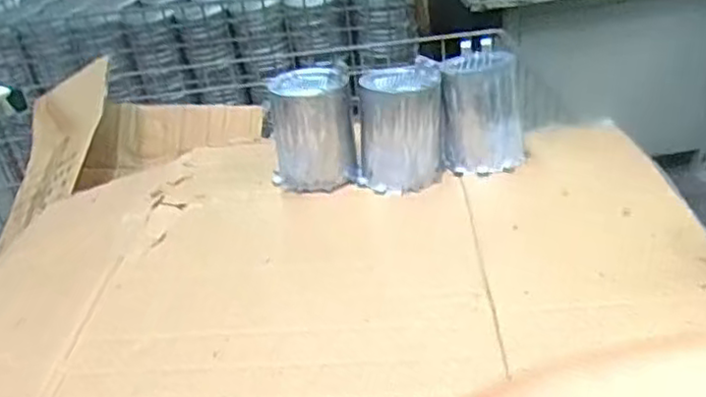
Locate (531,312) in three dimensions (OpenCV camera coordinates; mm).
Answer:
(142, 91, 540)

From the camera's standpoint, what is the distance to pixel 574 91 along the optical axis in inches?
83.45

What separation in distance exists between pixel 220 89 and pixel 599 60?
1171 mm

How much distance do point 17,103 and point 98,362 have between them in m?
0.866

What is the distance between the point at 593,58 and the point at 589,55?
0.67 inches

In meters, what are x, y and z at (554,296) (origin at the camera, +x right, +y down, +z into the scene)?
(0.165, 0.080, 0.554)

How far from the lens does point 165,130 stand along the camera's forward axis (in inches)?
49.04

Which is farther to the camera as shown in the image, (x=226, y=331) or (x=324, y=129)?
(x=324, y=129)

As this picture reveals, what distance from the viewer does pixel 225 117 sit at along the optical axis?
4.136 ft

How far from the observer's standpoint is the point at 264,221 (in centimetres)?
68.8

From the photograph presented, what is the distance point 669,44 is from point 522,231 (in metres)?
1.690

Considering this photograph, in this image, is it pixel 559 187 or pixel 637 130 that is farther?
pixel 637 130

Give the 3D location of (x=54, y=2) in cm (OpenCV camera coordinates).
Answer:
(-79.9, -52.5, 181.1)

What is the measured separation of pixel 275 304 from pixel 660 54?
1.865 m

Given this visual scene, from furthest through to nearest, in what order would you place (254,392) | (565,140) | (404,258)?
(565,140) > (404,258) > (254,392)

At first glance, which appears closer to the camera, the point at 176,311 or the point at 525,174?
the point at 176,311

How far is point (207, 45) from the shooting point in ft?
5.323

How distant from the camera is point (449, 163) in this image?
2.456 feet

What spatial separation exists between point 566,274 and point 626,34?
5.525ft

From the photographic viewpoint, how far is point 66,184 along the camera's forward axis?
3.487 ft

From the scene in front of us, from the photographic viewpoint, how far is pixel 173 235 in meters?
0.684

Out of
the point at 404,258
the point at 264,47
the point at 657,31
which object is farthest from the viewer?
the point at 657,31

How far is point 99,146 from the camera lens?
1172 mm
